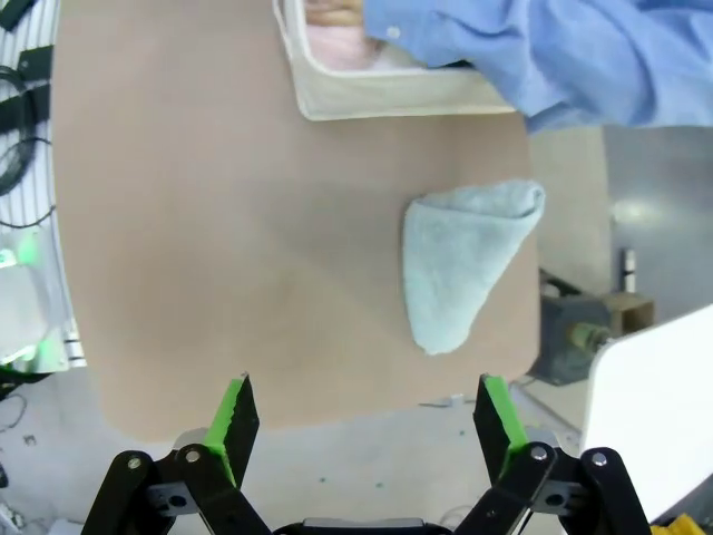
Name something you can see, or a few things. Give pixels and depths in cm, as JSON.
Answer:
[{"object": "grey-green cone towel", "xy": [462, 262], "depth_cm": 35.6}]

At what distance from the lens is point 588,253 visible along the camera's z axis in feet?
5.182

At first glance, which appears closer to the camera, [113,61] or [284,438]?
[113,61]

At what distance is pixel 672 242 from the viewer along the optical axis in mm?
1704

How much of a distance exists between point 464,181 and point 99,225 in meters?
0.437

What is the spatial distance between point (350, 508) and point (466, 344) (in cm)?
142.9

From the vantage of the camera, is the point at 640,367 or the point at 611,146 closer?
the point at 640,367

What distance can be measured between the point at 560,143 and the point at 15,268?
1.790 metres

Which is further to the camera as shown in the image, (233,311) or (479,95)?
(233,311)

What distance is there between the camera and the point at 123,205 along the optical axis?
1.315 ft

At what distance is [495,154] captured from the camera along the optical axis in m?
0.473

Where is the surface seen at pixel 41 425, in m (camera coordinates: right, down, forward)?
(-1.332, 0.624, 1.243)

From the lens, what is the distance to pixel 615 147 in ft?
5.049

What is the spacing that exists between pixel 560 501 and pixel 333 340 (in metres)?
0.397

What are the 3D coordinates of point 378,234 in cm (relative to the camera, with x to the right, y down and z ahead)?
(2.4, -4.9, 46.2)

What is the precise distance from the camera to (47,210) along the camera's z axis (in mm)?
503

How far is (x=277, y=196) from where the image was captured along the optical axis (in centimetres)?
43.4

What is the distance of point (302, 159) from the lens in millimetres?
432
